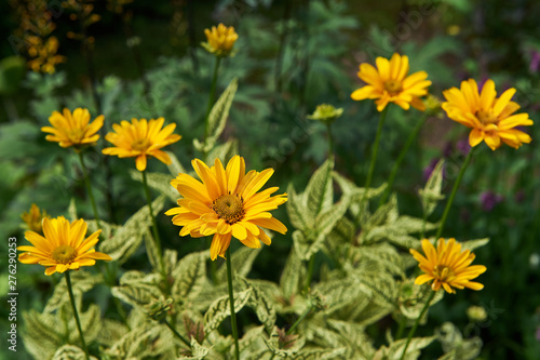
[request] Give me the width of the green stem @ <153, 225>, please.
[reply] 0.3 cm
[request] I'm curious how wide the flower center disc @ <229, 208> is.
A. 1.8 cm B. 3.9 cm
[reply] A. 1.8 cm
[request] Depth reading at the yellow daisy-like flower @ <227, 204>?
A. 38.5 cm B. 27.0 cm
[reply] A. 38.5 cm
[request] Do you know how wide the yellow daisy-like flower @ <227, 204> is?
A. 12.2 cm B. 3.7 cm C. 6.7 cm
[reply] C. 6.7 cm
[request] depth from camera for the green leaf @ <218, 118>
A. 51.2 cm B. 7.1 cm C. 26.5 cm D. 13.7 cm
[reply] A. 51.2 cm
